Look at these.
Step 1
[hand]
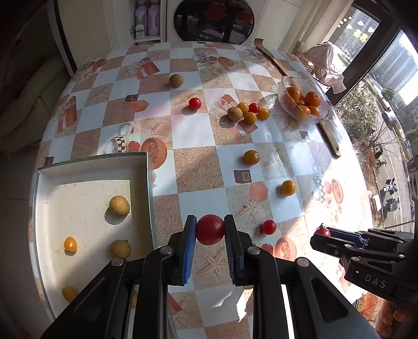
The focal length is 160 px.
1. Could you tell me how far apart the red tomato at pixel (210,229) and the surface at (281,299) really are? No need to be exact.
72 millimeters.
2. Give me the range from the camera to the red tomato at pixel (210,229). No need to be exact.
111 millimeters.
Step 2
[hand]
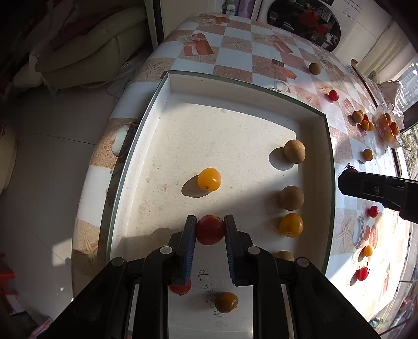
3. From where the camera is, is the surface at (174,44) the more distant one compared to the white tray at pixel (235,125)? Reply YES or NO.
YES.
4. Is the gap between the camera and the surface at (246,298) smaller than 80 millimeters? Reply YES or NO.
NO.
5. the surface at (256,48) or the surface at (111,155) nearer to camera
The surface at (111,155).
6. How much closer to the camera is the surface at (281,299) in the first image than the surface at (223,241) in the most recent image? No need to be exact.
102 millimeters.
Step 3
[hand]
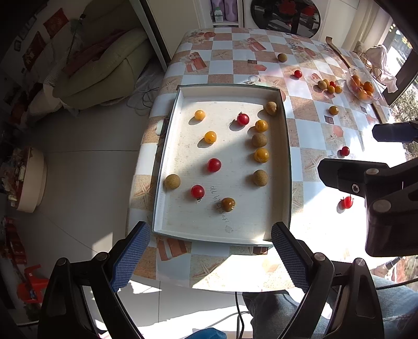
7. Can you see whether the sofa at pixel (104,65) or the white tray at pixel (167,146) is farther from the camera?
The sofa.
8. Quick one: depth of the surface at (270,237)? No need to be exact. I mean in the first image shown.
209 millimeters.
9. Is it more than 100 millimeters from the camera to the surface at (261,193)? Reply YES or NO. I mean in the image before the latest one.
YES.
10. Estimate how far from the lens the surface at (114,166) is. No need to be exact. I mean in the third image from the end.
201 millimeters.
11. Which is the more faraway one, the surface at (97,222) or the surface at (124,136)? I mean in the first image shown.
The surface at (124,136).
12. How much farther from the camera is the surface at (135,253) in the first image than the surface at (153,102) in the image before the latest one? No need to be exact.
25 millimeters.
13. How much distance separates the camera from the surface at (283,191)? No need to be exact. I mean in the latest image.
254 millimeters.
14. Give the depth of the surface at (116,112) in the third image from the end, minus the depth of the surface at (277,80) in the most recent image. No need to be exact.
-76 millimeters.
